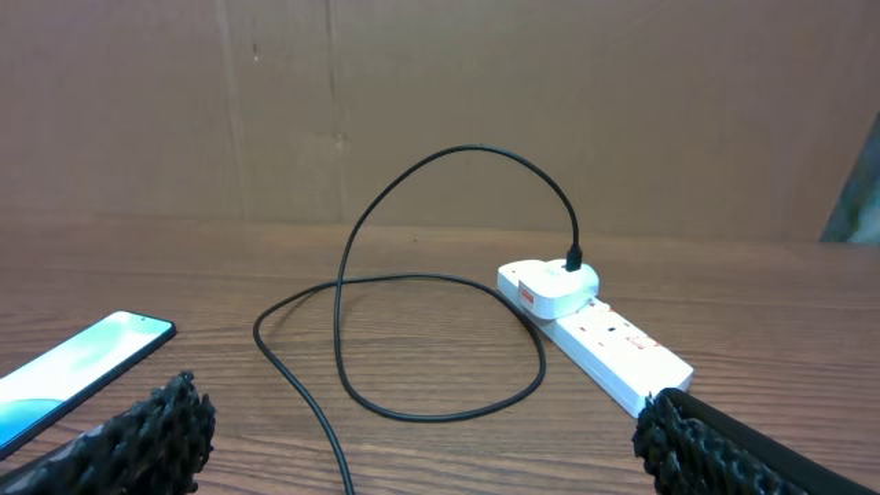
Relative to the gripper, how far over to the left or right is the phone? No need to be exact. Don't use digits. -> left by two hundred ninety-seven millimetres
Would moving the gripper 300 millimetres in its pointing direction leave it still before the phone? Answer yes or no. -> no
